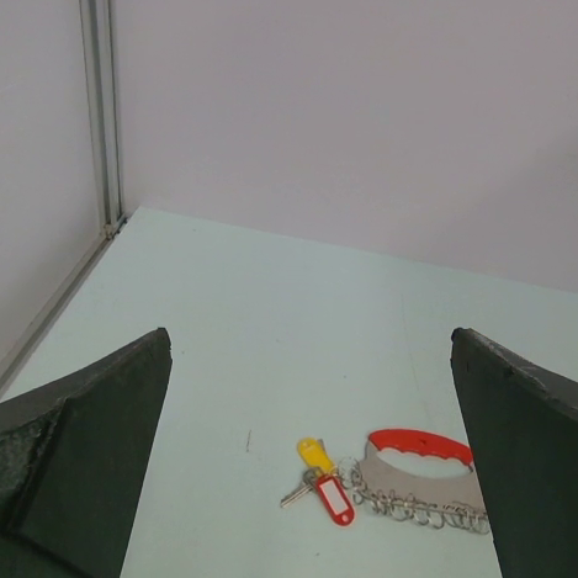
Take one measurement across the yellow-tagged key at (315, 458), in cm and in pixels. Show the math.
Actual size ≈ 4.0 cm
Endpoints: (304, 437), (324, 473)
Size in pixels = sqrt((324 - 304)^2 + (473 - 437)^2) = 41 px
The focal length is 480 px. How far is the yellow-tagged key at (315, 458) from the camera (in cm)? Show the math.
Distance = focal length * actual size / size in pixels = 480 * 4.0 / 41 = 46.8 cm
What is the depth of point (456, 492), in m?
0.476
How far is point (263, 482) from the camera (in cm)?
44.4
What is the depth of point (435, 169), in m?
0.689
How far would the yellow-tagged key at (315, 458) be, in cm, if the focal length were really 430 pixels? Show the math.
Distance = focal length * actual size / size in pixels = 430 * 4.0 / 41 = 42.0 cm
